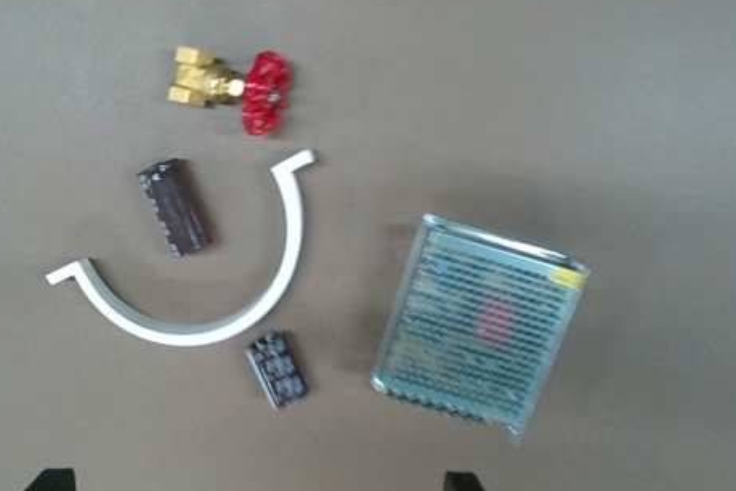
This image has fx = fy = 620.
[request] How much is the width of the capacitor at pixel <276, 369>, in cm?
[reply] roughly 2.9 centimeters
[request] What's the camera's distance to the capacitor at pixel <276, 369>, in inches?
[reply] Depth: 17.0 inches.
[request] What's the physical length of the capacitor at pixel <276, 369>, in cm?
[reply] 5.2 centimeters.
